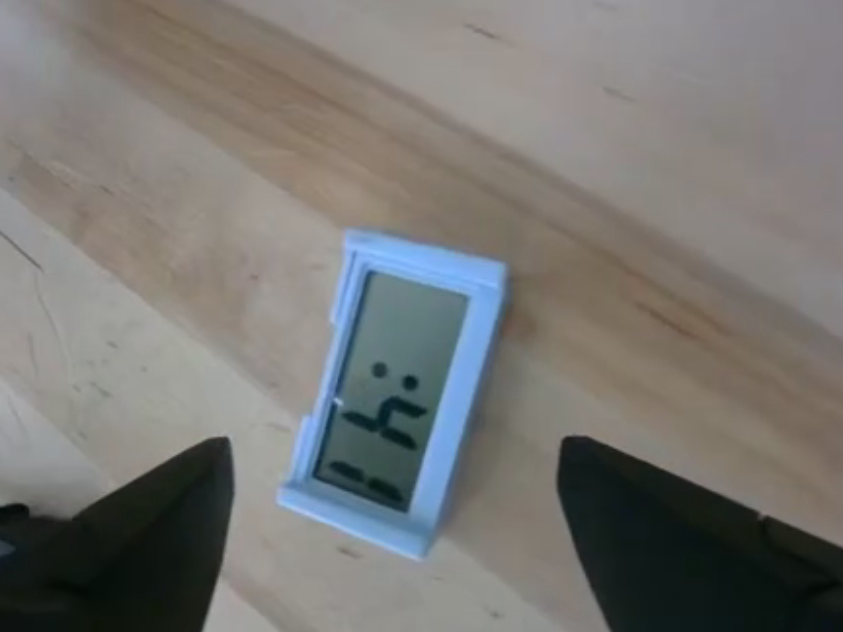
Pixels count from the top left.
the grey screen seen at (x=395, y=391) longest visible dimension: 4.6 centimetres
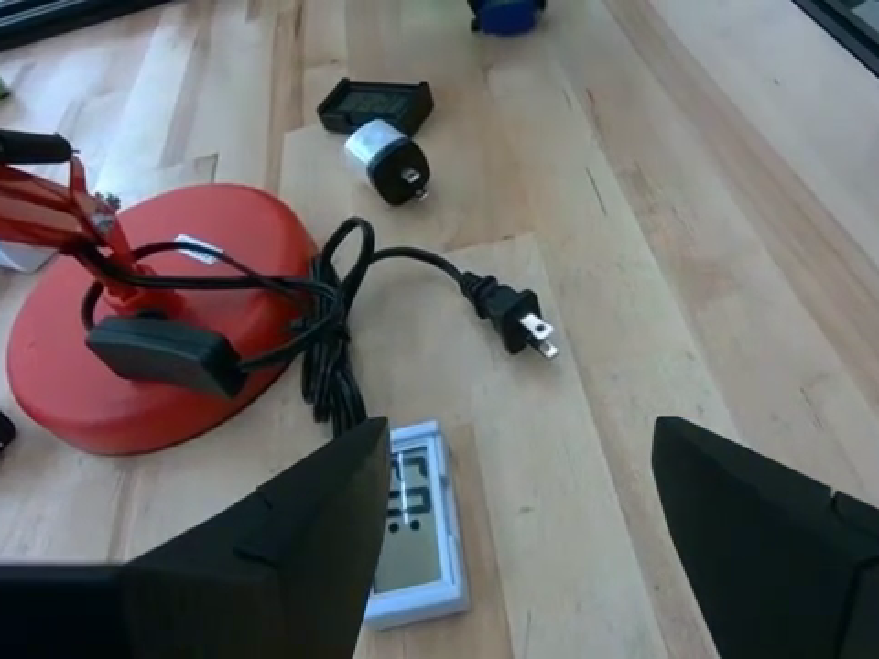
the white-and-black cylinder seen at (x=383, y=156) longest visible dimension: 4.6 centimetres
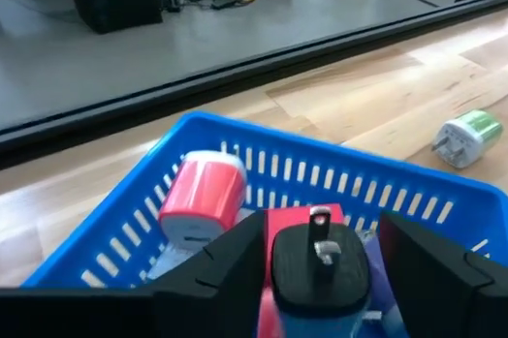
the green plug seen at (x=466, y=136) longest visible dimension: 4.4 centimetres
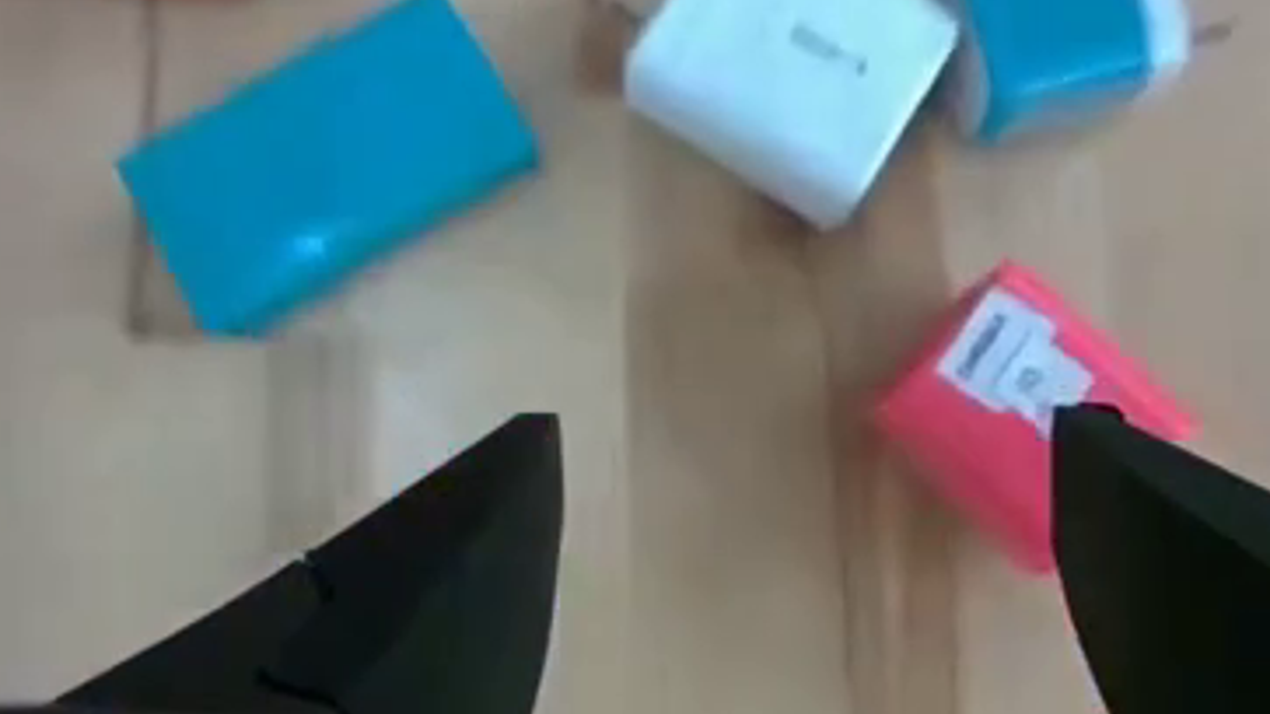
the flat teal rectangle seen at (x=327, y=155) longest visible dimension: 6.6 centimetres
